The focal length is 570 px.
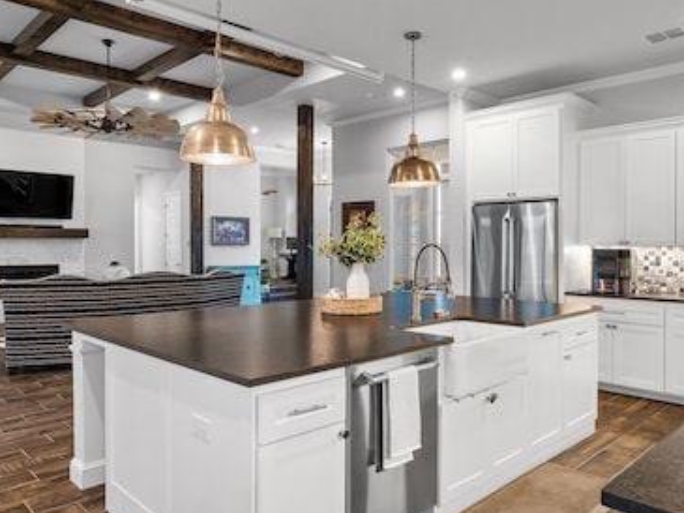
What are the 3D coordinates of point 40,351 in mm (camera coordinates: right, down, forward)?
(-2856, 894, 5334)

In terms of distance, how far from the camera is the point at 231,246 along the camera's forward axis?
1080 cm

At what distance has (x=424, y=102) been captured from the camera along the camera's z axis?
22.6 ft

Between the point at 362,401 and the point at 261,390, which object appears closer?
the point at 261,390

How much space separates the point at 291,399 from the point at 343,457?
0.39m

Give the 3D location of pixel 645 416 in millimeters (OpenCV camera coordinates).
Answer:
(2309, 1220, 4463)

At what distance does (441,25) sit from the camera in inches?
166

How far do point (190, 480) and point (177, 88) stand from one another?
656 centimetres

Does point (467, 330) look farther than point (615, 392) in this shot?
No

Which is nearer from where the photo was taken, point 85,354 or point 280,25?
point 85,354

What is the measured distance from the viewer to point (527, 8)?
12.9 ft

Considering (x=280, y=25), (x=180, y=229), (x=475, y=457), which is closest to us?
(x=475, y=457)

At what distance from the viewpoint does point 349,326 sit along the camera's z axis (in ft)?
9.54

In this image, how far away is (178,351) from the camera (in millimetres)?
2199

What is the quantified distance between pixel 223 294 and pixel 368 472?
4.36 metres

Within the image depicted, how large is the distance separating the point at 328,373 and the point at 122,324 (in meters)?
1.32

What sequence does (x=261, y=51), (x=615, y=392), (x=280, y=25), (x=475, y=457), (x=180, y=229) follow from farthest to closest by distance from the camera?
(x=180, y=229), (x=261, y=51), (x=615, y=392), (x=280, y=25), (x=475, y=457)

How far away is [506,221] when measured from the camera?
5706 mm

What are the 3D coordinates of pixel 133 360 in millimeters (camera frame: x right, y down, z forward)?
(-914, 456, 2488)

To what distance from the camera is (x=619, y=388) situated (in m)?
5.10

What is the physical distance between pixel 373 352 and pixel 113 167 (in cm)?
883

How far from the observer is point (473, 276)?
608 cm

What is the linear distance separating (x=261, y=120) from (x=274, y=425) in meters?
7.70
